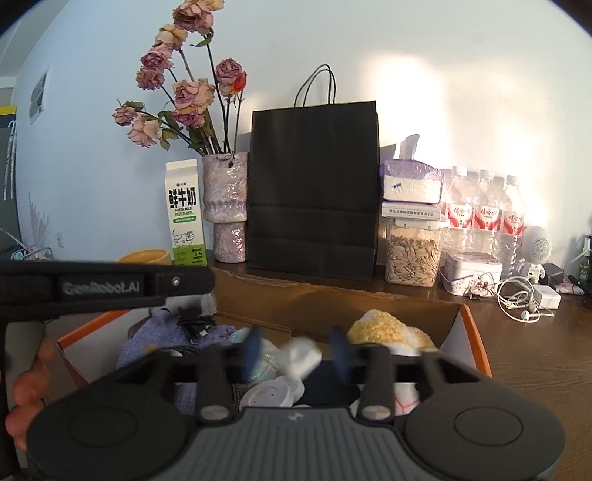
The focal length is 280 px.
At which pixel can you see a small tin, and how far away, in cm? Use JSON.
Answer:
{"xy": [472, 272], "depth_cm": 40.4}

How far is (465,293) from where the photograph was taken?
41.5cm

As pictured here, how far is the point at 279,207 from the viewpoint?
520 mm

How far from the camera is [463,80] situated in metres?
0.400

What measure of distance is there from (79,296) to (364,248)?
45.1cm

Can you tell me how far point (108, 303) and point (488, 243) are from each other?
0.590m

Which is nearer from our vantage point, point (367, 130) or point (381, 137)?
point (367, 130)

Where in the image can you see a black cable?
(194, 320)

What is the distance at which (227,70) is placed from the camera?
38.8 centimetres

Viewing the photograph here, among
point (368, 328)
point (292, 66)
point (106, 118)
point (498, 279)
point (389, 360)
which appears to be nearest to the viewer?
point (389, 360)

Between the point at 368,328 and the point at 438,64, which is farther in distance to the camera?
the point at 438,64

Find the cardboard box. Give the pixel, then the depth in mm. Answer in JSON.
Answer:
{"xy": [333, 303], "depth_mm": 301}

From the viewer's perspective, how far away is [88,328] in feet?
0.650

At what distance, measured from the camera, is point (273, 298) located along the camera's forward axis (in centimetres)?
32.8

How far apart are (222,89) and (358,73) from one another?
0.288m

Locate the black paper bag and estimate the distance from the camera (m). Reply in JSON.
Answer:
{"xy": [315, 192], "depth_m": 0.487}

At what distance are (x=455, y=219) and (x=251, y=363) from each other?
1.654ft

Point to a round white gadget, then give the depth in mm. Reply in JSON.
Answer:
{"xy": [268, 394], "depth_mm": 182}

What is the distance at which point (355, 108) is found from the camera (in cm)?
41.1

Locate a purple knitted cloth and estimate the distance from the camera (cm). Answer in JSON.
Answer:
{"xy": [155, 340], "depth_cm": 22.0}

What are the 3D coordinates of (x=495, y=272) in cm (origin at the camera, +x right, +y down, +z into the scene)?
(35.2, 1.1, 39.4)

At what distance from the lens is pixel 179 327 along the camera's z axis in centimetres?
24.0

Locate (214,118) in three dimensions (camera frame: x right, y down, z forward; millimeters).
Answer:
(-186, -334, 538)
